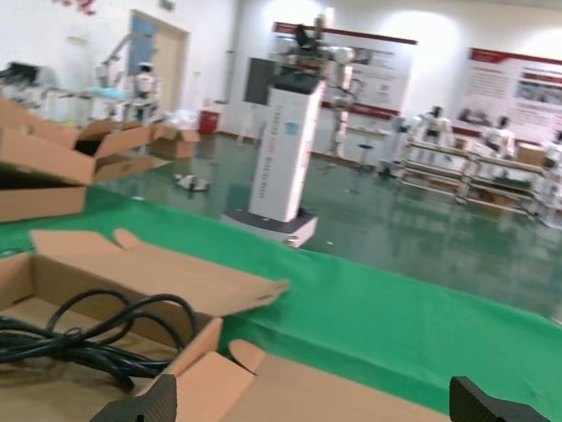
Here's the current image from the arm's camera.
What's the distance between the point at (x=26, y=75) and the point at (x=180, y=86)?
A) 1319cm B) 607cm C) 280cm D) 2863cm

C

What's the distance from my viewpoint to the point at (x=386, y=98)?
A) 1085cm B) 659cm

B

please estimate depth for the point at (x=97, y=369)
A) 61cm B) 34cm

B

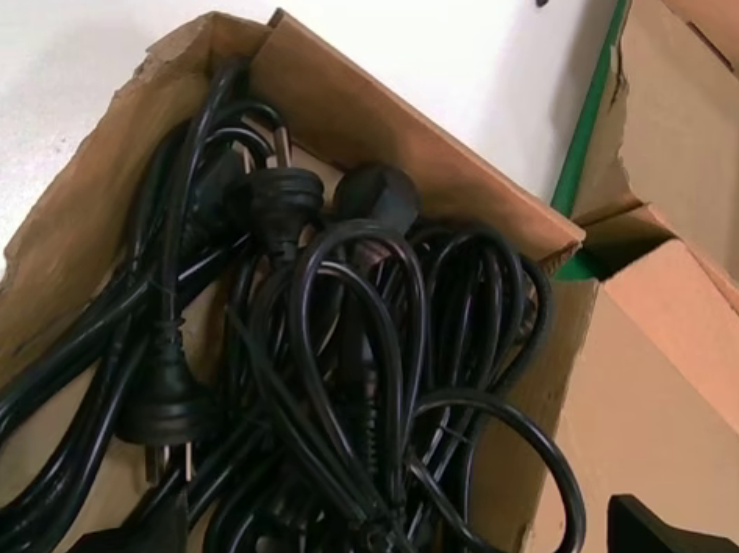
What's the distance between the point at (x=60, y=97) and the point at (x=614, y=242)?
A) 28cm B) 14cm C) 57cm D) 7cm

A

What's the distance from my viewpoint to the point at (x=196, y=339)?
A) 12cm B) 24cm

B

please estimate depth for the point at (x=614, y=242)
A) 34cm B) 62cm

A

